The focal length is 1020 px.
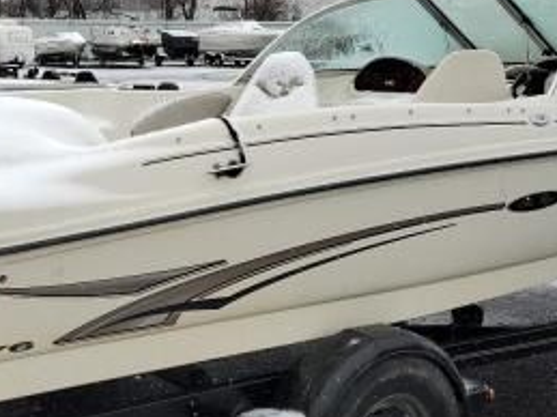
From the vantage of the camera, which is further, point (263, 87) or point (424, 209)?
point (263, 87)

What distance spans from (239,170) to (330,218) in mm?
408

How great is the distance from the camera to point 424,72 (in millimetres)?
5240

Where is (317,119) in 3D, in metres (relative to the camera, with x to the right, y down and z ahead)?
(0.11, -0.27, 3.19)

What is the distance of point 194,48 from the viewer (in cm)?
3697

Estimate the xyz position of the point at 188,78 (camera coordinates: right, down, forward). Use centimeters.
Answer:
(-246, -349, 2778)

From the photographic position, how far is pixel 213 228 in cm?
294

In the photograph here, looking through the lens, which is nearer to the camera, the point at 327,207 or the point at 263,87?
the point at 327,207

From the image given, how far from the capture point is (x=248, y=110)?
4241 millimetres

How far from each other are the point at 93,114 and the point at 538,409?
2.53 metres

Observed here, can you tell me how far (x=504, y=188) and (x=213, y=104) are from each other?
4.47 ft

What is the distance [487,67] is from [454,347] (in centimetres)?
111

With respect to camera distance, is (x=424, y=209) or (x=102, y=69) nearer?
(x=424, y=209)

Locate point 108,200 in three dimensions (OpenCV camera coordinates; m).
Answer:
(-0.46, -0.02, 2.72)

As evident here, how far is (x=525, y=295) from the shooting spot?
6851 mm

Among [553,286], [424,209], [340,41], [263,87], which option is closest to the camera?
[424,209]

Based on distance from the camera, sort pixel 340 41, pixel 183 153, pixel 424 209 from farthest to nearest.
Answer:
pixel 340 41
pixel 424 209
pixel 183 153

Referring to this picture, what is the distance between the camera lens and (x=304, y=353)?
3.40 metres

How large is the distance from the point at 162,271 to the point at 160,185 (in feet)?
0.83

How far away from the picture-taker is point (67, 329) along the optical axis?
109 inches

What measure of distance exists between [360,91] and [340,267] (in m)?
2.20

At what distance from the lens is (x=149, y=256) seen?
2835 millimetres

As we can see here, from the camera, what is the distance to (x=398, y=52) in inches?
210
